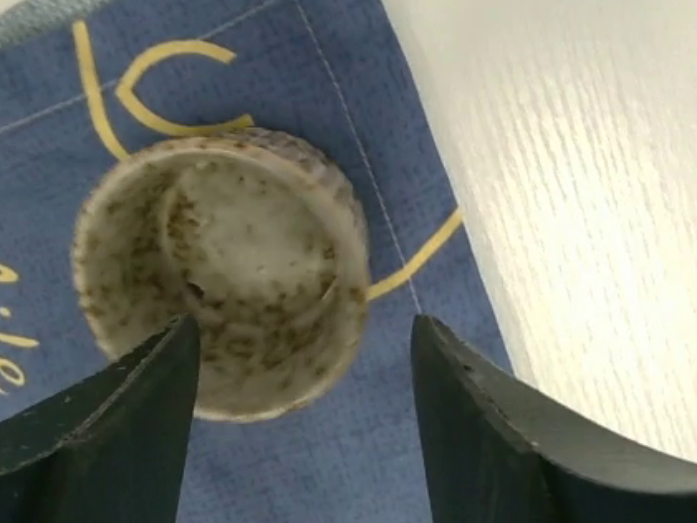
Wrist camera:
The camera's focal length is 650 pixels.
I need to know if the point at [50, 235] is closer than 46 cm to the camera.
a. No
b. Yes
b
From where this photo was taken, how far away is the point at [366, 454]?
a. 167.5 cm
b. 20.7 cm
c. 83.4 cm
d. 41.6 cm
b
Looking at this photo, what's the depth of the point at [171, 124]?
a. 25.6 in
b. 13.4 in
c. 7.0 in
c
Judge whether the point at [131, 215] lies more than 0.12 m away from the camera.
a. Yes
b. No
a
